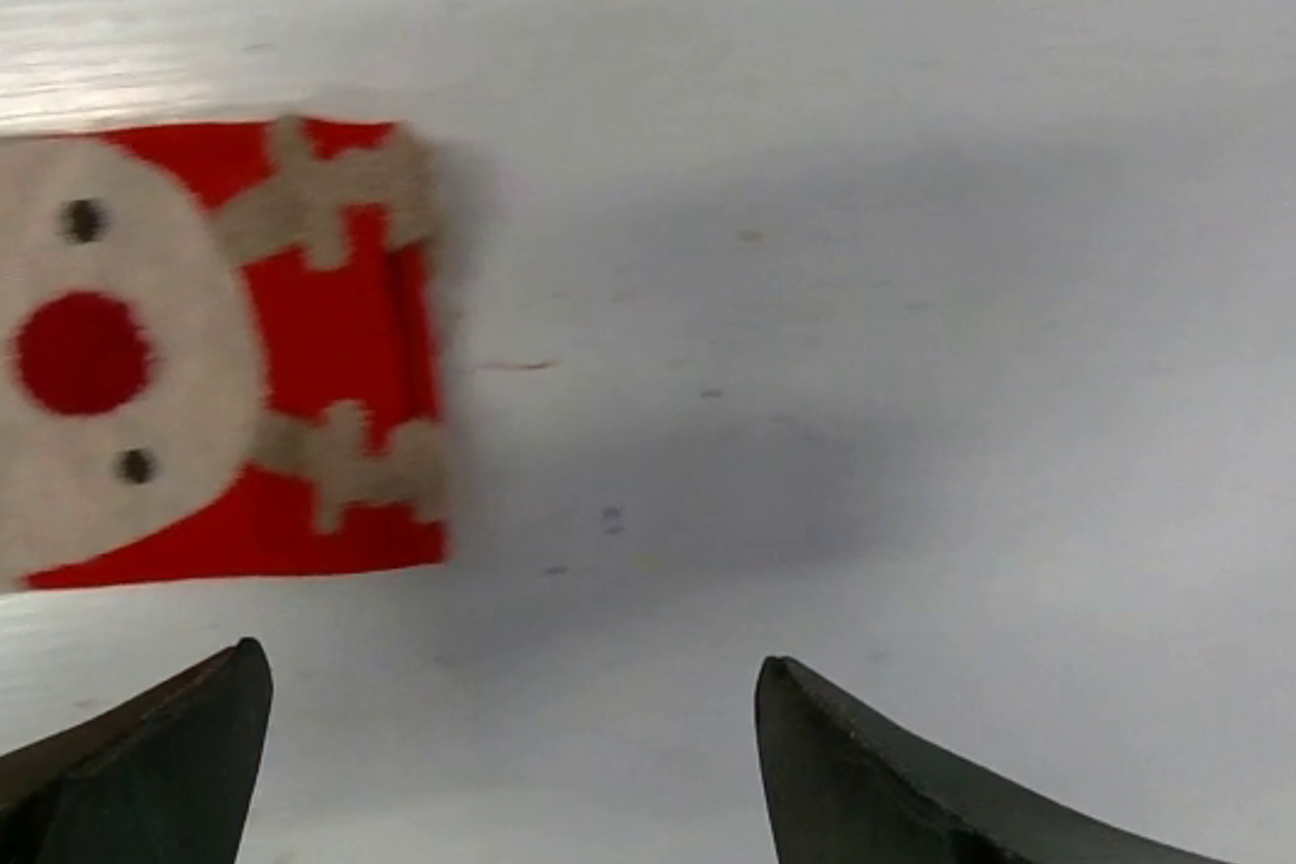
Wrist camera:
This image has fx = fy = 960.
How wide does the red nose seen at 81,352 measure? Approximately 24 mm.
